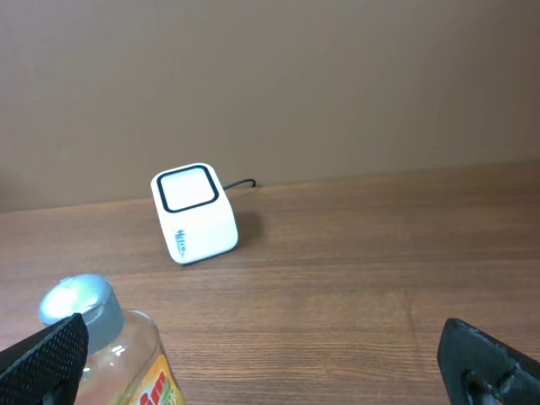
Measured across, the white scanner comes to 3.5 inches.
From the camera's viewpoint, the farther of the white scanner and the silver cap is the white scanner.
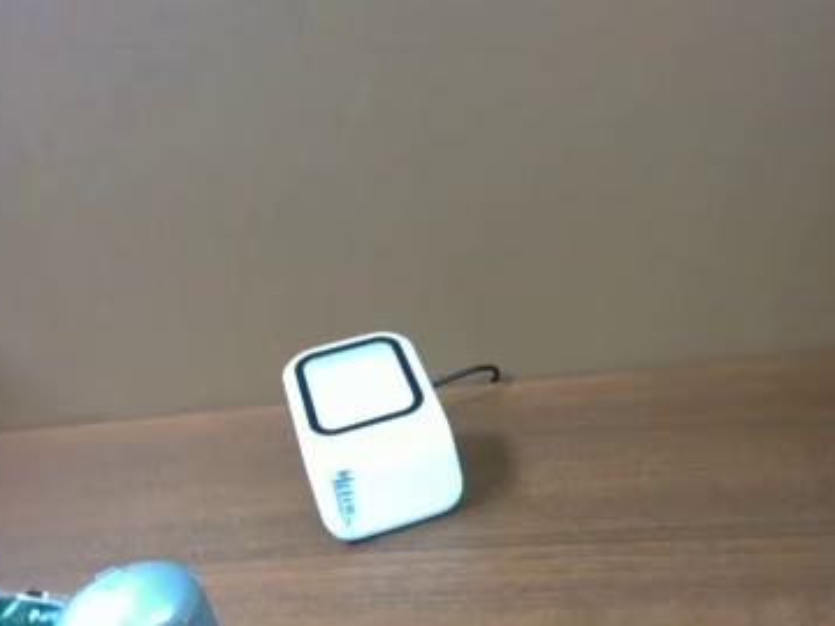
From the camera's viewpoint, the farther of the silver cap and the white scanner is the white scanner.
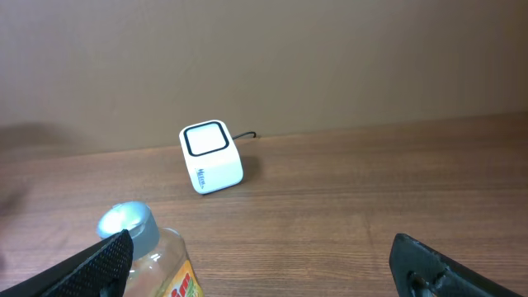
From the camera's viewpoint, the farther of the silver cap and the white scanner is the white scanner.
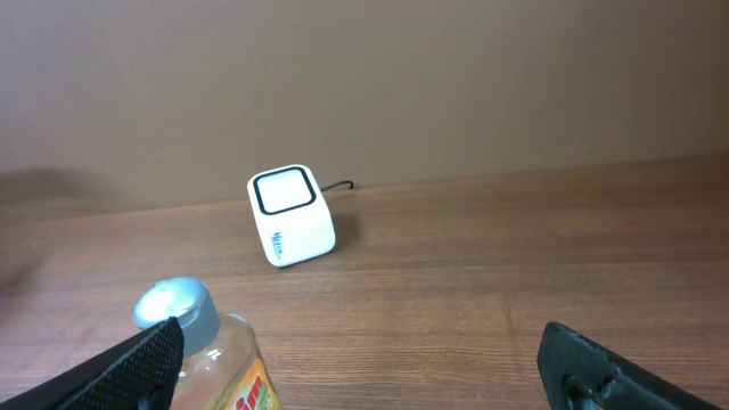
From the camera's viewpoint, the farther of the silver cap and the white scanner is the white scanner.
